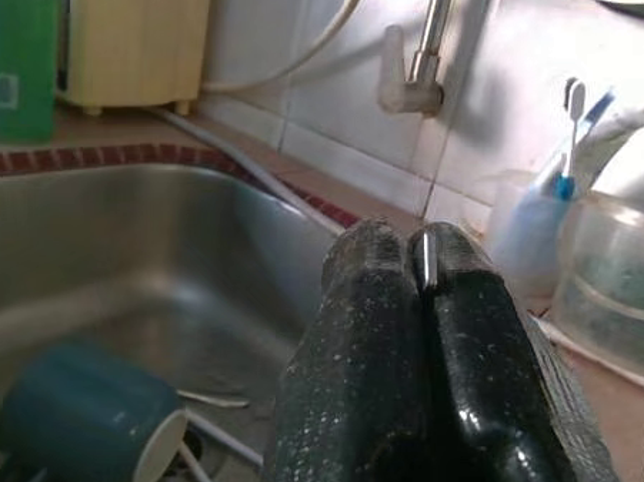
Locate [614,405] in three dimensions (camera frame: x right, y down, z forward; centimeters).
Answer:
(17.1, 9.6, 32.4)

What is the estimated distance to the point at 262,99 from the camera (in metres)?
0.65

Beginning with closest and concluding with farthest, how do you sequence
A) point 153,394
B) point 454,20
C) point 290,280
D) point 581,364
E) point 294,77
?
point 581,364
point 153,394
point 454,20
point 290,280
point 294,77

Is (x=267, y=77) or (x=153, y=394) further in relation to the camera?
(x=267, y=77)

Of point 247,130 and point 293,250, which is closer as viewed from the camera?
point 293,250

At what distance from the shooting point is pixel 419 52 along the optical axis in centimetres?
48.0

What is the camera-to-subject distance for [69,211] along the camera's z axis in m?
0.52

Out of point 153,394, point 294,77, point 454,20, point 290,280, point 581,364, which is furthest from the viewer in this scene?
point 294,77

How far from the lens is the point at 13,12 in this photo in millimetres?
454

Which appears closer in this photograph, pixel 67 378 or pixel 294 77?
pixel 67 378

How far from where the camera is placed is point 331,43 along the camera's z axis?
0.58 m

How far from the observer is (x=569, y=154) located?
1.240 ft

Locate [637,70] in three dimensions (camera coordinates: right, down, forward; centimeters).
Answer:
(20.1, -10.9, 34.3)

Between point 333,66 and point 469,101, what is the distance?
156 millimetres

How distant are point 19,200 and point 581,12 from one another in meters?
0.48

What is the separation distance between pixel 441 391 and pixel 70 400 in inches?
14.88

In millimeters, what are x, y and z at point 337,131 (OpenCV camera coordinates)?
(17, -115, 595)

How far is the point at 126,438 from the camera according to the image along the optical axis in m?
0.38

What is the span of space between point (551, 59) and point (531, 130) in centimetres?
6.0

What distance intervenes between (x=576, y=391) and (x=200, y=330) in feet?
1.76

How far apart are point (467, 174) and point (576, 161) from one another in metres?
0.14

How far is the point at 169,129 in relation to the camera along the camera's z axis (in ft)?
2.04

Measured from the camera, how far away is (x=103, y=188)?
0.54m
